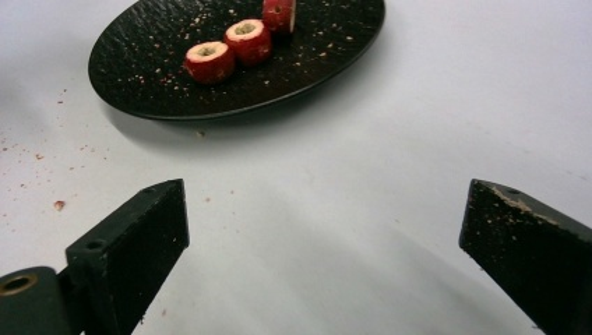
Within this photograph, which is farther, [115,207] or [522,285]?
[115,207]

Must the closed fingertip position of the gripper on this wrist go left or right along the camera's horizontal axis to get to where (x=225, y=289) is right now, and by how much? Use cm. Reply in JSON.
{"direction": "left", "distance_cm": 3.7}

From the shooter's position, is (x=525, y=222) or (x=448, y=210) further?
(x=448, y=210)

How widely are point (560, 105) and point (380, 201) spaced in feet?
0.366

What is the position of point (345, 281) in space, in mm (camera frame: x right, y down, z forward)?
(20, 45, 119)

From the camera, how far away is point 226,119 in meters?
0.185

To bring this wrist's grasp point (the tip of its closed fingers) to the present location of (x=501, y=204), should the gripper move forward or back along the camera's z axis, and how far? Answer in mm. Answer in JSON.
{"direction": "back", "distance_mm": 37}

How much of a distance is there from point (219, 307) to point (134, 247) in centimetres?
6.6

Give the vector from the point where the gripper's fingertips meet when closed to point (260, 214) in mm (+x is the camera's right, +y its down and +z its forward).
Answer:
(-25, 16, 30)

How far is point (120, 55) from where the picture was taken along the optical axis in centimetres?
21.4

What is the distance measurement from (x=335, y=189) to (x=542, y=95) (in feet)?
0.410

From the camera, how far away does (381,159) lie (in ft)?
0.497

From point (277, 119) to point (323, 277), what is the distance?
9.5 cm

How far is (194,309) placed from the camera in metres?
0.120

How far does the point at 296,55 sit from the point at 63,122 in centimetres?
16.5

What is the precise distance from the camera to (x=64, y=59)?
0.257 metres

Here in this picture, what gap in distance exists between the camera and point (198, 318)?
11.8 centimetres

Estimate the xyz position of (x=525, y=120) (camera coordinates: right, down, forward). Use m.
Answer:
(0.118, -0.024, 0.154)

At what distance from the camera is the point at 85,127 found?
0.653 feet

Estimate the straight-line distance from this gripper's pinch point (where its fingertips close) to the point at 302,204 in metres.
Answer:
0.032

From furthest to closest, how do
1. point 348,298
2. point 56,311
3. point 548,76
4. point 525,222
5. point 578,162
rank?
1. point 548,76
2. point 578,162
3. point 348,298
4. point 525,222
5. point 56,311

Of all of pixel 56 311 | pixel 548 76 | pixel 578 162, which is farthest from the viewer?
pixel 548 76

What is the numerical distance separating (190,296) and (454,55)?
203 millimetres

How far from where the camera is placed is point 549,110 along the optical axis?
0.155m

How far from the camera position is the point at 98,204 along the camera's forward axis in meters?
0.159

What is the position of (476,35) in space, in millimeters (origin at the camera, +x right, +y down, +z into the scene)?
(121, -88, 200)
